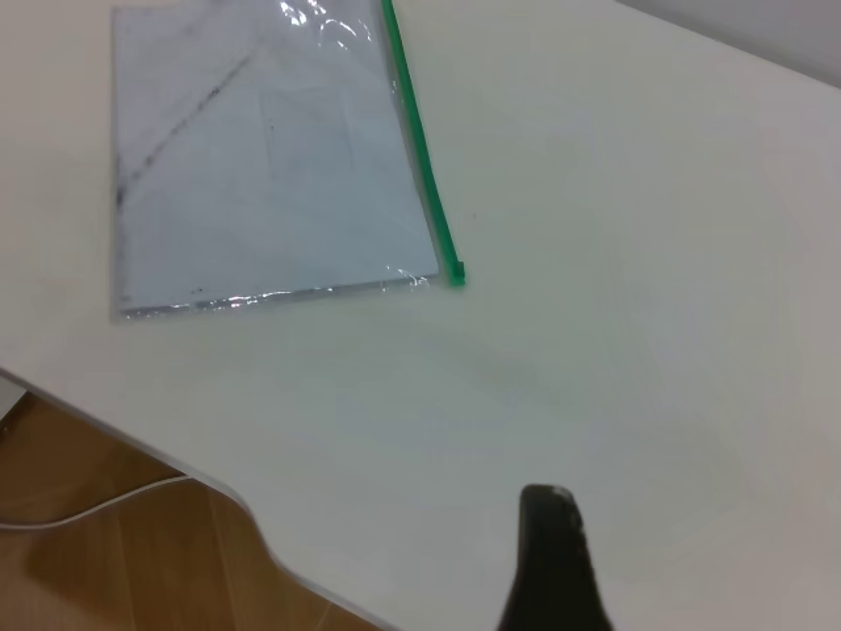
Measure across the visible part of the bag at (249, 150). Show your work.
True span: about 23.5 cm
Edge pixels: (113, 162), (424, 137)
Apparent span = sqrt((424 - 113)^2 + (162 - 137)^2) = 312 px
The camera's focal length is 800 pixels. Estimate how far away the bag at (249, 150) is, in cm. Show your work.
Depth = focal length * true span / apparent span = 800 * 23.5 / 312 = 60.3 cm
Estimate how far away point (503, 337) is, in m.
0.547
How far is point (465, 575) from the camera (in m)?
0.460
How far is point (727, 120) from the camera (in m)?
0.680
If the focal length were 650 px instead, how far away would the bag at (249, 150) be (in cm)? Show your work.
Depth = focal length * true span / apparent span = 650 * 23.5 / 312 = 49.0 cm
